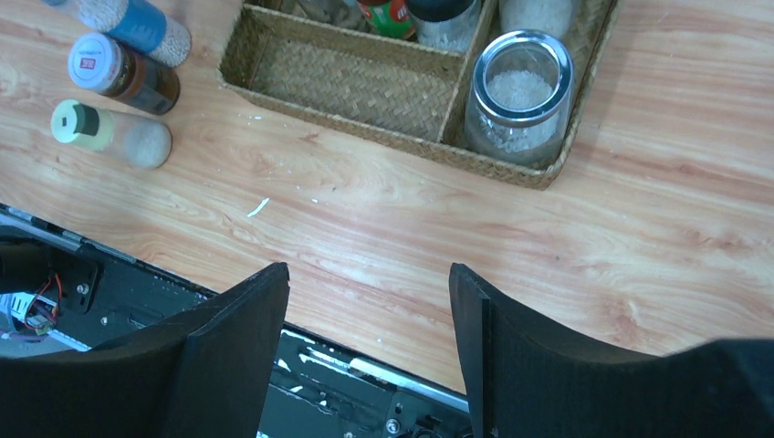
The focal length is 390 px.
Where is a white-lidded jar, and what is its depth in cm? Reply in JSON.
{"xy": [124, 136], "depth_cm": 43.7}
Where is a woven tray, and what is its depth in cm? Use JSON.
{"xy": [377, 87], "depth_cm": 42.1}
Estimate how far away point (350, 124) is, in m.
0.370
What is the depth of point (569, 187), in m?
0.363
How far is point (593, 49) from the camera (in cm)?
35.3
